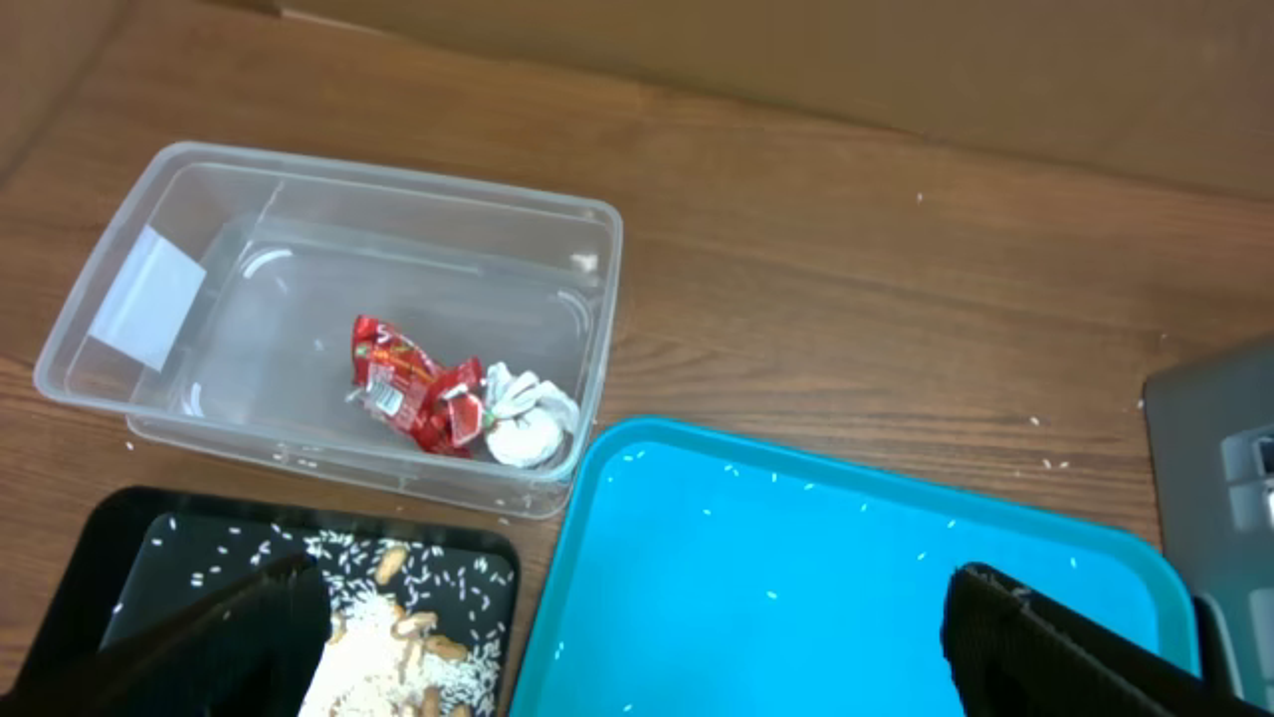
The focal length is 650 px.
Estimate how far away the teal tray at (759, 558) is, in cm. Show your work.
True size ≈ 41.1 cm
Edges: (552, 567), (1167, 567)
Size in pixels = 1167 - 552 = 615 px
Distance from the camera = focal length * true size / size in pixels = 650 * 41.1 / 615 = 43.4 cm
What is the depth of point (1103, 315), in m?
0.521
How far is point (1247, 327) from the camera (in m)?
0.521
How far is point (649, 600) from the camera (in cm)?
42.1
